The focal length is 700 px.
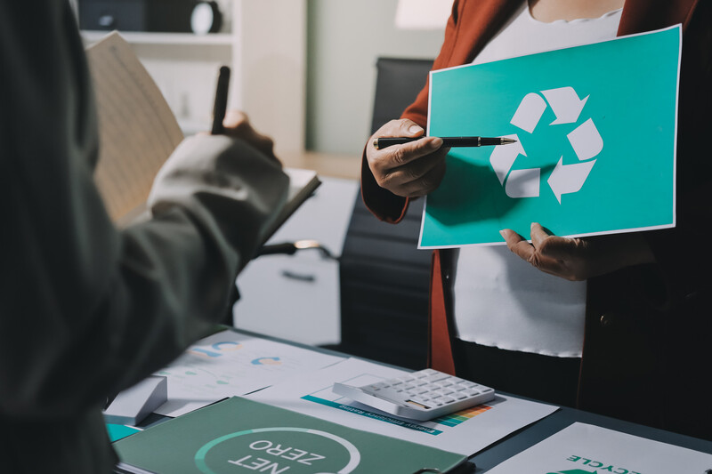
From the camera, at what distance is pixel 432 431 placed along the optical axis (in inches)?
34.6

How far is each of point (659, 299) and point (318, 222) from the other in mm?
1805

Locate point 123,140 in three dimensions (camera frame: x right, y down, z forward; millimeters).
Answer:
(-214, -89, 643)

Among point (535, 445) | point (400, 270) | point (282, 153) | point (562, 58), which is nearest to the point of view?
point (535, 445)

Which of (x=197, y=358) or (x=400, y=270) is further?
(x=400, y=270)

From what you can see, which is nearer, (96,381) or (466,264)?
(96,381)

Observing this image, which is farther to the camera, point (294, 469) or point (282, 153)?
point (282, 153)

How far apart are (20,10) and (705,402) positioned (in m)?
1.13

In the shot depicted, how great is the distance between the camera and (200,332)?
1.53 feet

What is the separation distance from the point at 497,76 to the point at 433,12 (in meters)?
1.37

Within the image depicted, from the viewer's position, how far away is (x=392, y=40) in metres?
3.11

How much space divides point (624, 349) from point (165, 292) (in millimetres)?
881

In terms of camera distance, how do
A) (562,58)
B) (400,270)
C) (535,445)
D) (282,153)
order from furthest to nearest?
1. (282,153)
2. (400,270)
3. (562,58)
4. (535,445)

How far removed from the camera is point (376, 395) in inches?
36.9

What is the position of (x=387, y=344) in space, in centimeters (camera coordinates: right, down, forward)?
(9, 31, 199)

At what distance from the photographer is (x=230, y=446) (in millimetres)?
809

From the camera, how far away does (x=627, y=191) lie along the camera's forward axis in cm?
98

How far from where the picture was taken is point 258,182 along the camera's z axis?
52cm

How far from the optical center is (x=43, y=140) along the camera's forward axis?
0.34 meters

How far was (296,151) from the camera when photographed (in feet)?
10.9

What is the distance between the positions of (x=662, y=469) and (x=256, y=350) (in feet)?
2.18

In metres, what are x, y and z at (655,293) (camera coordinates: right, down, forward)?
(0.47, 0.09, 1.09)

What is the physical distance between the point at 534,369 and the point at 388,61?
1.13 meters
